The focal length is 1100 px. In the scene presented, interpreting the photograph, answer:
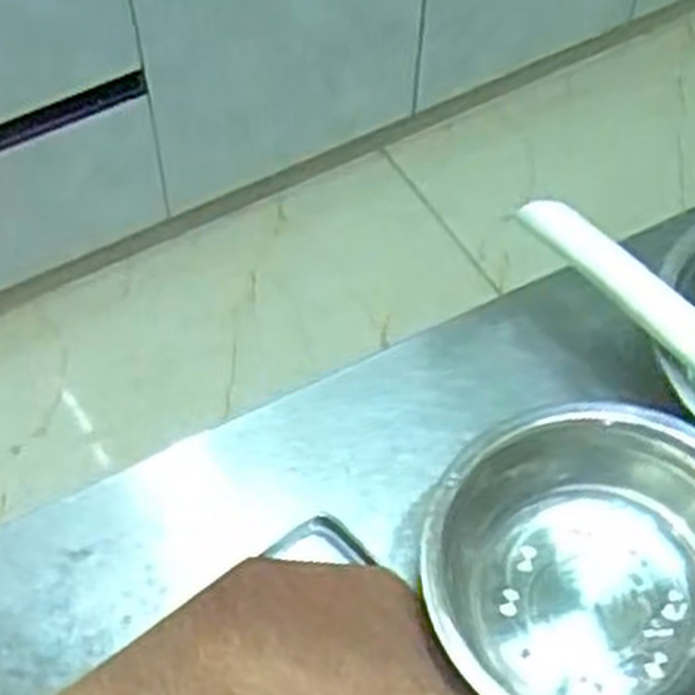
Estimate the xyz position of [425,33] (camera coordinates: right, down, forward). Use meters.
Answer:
(0.113, -0.450, 1.673)

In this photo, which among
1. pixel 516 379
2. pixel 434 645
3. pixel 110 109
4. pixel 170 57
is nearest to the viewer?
pixel 434 645

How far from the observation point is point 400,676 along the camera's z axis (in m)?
0.492

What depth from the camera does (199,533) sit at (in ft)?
1.876

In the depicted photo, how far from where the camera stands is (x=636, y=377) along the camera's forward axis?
62.9cm

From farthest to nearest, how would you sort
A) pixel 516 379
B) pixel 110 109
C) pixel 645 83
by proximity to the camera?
1. pixel 645 83
2. pixel 110 109
3. pixel 516 379

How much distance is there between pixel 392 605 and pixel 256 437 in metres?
0.131

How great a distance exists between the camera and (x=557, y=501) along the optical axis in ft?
1.852

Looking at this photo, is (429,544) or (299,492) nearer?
(429,544)

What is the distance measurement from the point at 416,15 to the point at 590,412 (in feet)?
3.965

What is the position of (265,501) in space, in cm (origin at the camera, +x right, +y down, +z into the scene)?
(-4.4, 8.2, 58.1)

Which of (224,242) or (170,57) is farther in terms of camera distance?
(224,242)

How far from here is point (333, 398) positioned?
60.8 cm

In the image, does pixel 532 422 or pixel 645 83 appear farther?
pixel 645 83

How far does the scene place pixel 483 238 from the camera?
1.671m

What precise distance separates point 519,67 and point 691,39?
1.032ft

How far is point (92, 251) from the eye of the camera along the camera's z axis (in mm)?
1555

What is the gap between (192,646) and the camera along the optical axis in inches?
19.53

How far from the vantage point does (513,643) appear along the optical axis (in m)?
0.533

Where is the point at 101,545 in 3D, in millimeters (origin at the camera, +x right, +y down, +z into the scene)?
(-127, 102, 561)

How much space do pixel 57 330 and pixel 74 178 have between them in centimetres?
33.0

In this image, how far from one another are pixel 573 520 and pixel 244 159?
1.164 metres

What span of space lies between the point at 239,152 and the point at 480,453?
117.7cm
